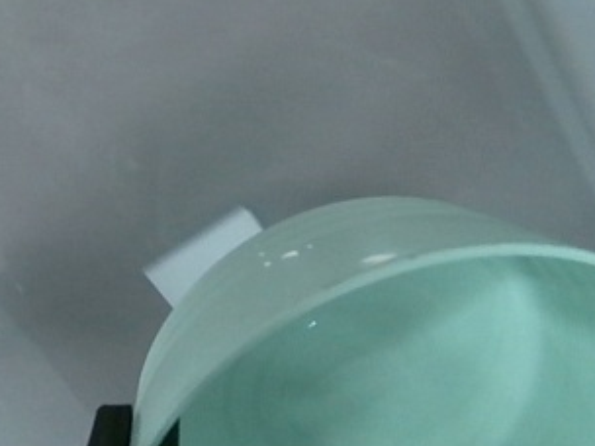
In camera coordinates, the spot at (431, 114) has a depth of 205 mm.
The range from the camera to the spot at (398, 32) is 195 mm.
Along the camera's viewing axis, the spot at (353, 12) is 191 mm out.
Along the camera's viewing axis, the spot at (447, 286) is 207 mm out.
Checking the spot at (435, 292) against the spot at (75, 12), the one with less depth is the spot at (75, 12).
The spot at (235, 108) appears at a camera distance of 197 mm.
